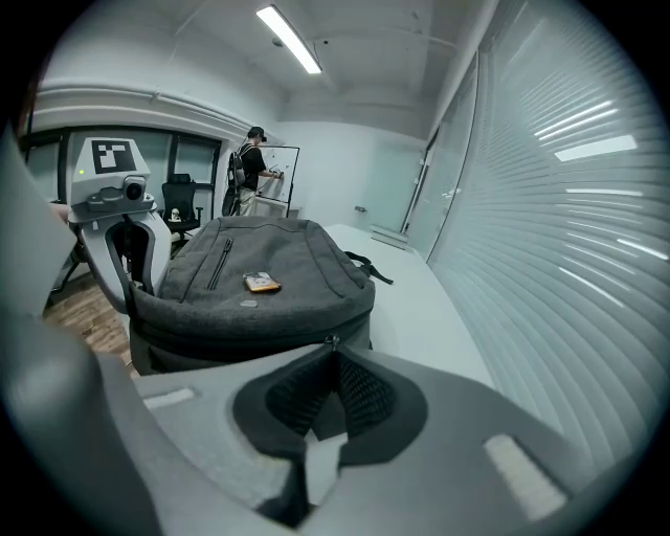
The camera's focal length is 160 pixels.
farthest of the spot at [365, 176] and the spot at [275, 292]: The spot at [365, 176]
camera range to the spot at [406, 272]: 22.6 inches
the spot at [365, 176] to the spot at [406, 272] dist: 101.6 inches
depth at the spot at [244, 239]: 13.0 inches
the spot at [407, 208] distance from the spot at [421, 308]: 102.2 inches
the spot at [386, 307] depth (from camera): 12.8 inches
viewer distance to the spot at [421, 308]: 14.4 inches
